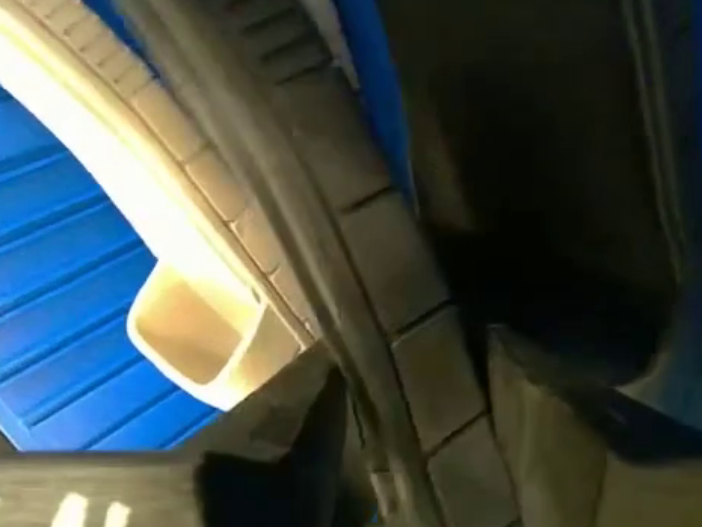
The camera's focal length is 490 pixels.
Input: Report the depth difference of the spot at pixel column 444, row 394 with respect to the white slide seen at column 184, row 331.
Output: Roughly -121 mm.
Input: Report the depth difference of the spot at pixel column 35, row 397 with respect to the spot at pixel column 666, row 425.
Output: Roughly 222 mm.
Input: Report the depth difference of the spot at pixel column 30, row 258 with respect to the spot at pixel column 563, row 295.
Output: Roughly 119 mm.
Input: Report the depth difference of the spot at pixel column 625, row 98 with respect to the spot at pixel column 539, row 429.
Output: Roughly 40 mm.
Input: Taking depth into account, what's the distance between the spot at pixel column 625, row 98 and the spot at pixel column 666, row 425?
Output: Looks like 85 mm.
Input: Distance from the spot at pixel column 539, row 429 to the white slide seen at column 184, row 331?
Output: approx 182 mm
